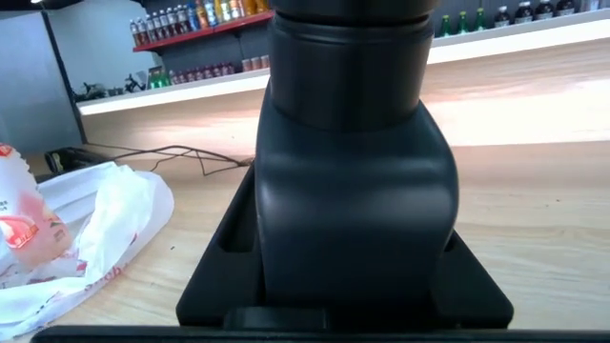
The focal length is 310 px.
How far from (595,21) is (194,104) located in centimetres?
65.1

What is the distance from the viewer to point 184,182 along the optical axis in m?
0.59

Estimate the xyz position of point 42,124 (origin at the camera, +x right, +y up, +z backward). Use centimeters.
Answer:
(-54.1, 9.8, -63.3)

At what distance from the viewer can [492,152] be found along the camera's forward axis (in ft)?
1.51

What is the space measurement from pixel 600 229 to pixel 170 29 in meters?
2.41

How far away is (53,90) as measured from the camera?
61.5 cm

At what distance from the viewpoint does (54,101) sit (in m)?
0.62

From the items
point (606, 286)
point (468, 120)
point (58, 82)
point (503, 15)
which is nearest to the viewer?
point (606, 286)

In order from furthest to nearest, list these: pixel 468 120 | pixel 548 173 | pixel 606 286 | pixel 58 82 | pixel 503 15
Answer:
1. pixel 503 15
2. pixel 58 82
3. pixel 468 120
4. pixel 548 173
5. pixel 606 286

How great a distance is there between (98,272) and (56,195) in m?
0.22

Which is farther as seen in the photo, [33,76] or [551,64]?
[33,76]

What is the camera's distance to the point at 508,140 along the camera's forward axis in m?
0.47

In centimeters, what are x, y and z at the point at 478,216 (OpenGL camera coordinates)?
(19.3, -5.0, -33.9)

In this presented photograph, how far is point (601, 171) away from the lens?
364 millimetres

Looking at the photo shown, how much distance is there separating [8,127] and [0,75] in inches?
4.05

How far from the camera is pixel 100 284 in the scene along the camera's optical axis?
0.35 meters

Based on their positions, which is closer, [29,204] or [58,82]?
[29,204]

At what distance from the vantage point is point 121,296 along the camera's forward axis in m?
0.34

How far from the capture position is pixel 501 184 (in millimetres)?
383

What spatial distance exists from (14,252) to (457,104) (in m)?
0.65

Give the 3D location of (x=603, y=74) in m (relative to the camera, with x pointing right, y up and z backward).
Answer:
(0.388, 0.125, -0.396)

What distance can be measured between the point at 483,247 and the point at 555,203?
11.3 centimetres

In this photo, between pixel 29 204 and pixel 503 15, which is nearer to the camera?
pixel 29 204
